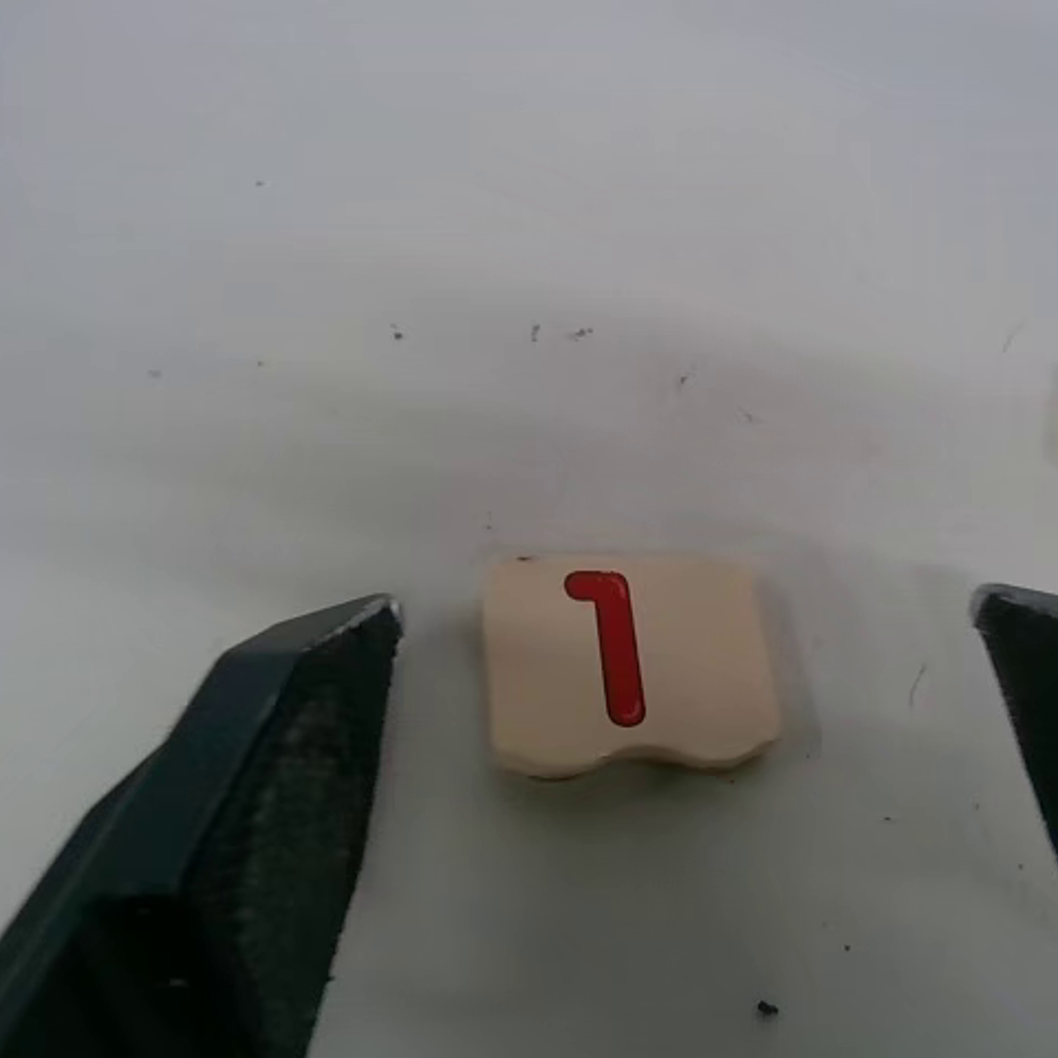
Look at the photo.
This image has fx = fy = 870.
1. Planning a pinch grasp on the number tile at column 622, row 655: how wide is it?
3.7 centimeters
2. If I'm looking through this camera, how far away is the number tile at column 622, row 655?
11.3 centimeters
